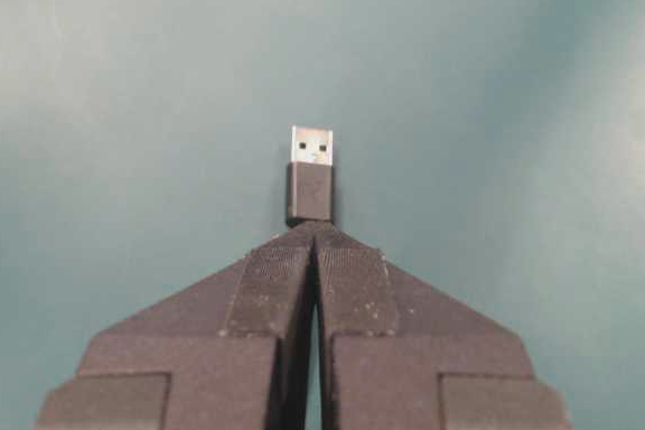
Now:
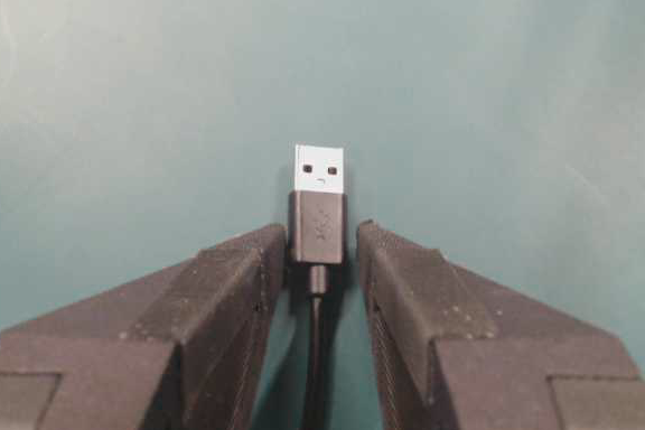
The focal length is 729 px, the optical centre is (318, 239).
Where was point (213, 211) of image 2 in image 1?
[249, 197]
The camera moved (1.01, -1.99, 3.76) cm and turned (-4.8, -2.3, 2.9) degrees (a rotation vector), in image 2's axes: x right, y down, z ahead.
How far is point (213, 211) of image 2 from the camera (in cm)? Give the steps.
Match in image 1: (249, 197)
Lens distortion: small
With the camera's turn undone = (249, 197) rotated by (4.8, 2.3, -2.9) degrees = (274, 138)
Shift in y = 138 - 211 = -73 px
Pixels from centre = 138 - 239 = -101 px
Depth = (focal length * move down - pixels from centre * move ahead) / shift = (729 * (-1.99) - (-101) * 3.76) / (-73) = (-1450.71 - (-379.76)) / (-73) = -1070.95 / (-73) = 14.7 cm
